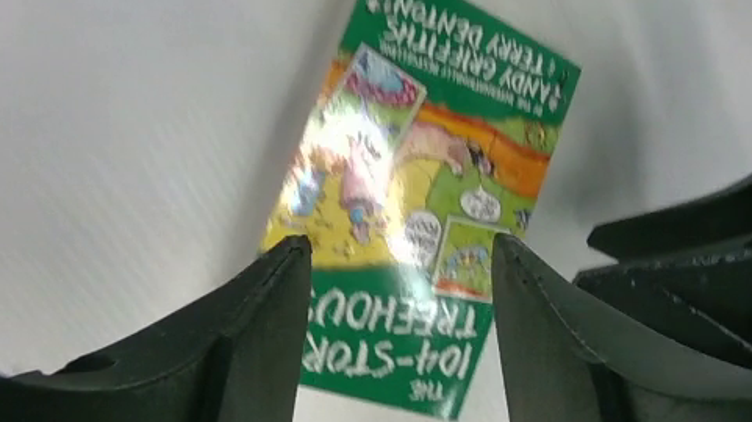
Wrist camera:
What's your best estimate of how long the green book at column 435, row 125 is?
About 19.4 centimeters.
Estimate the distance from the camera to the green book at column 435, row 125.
About 29.4 centimeters.
